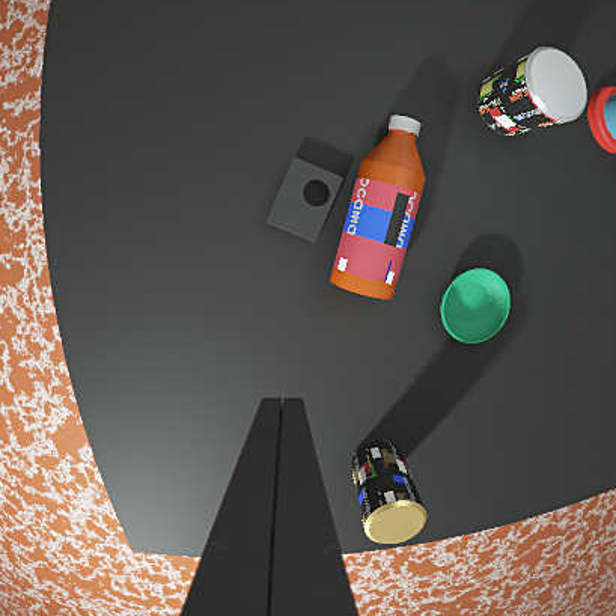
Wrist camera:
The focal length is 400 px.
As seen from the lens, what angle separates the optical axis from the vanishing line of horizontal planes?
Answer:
~75 deg.
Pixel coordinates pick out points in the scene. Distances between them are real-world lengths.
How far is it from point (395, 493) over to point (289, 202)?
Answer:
~0.311 meters.
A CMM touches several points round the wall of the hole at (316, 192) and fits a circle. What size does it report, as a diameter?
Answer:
~0.027 meters.
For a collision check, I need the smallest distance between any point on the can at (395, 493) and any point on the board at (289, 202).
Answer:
~0.249 meters.
